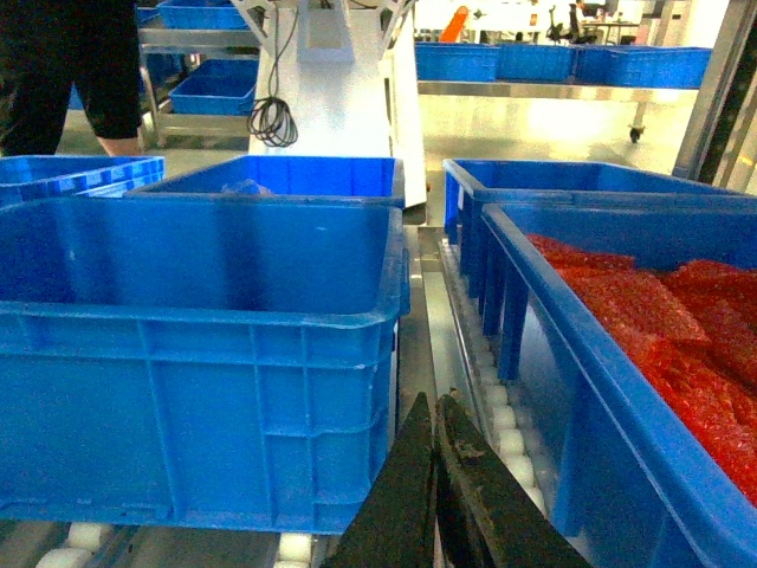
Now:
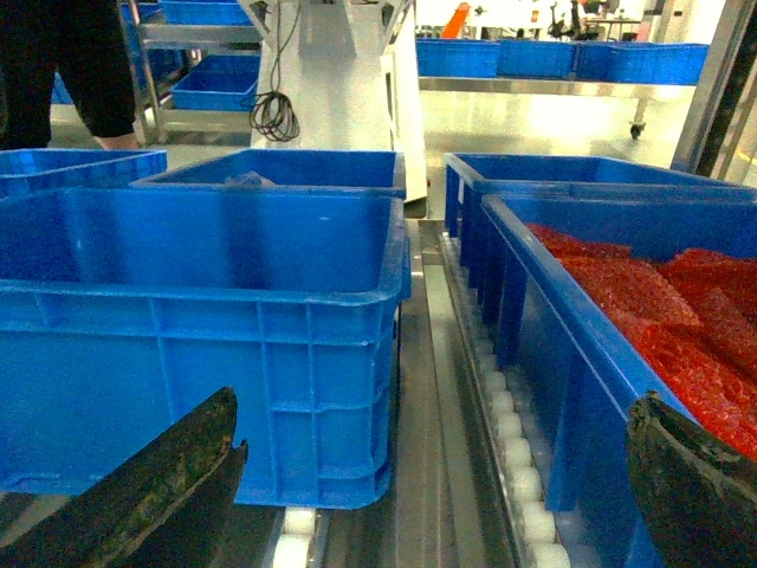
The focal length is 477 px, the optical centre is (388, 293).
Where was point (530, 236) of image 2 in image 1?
[531, 247]
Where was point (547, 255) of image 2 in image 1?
[548, 267]
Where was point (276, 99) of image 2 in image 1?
[274, 105]
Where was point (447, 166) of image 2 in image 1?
[447, 172]
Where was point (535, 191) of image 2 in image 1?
[535, 200]
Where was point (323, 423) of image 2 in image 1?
[319, 447]
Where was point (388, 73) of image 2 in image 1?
[387, 78]
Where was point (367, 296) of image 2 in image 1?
[364, 318]
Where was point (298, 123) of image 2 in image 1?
[296, 128]
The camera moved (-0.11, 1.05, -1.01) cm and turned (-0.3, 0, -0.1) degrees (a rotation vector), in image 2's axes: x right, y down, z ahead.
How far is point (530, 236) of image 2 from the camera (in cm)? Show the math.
In image 1: (531, 247)
Lens distortion: small
Without the rotation = (531, 247) rotated by (0.3, 0, 0.1) degrees = (531, 245)
Parallax in y = 245 - 236 = 9 px, too small to triangulate
Depth ≈ 42.3 cm
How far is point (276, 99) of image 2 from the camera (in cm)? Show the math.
In image 1: (274, 105)
Lens distortion: small
Without the rotation = (274, 105) rotated by (0.3, 0, 0.1) degrees = (274, 102)
Parallax in y = 102 - 99 = 3 px, too small to triangulate
Depth ≈ 129.5 cm
